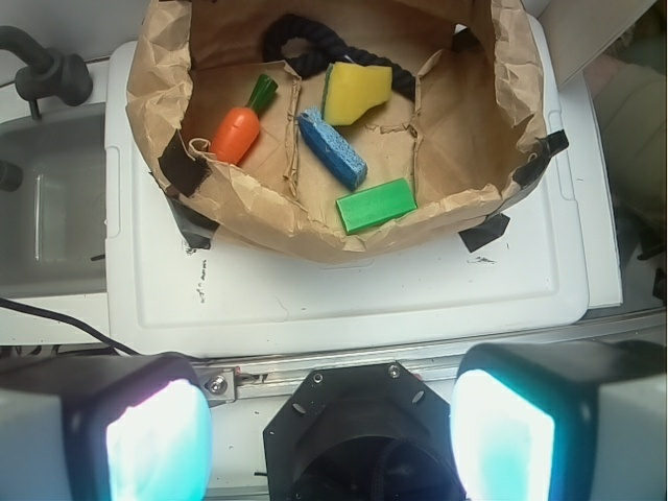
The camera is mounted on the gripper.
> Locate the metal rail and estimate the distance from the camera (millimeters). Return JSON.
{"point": [418, 360], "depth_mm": 283}
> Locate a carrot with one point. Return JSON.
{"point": [236, 134]}
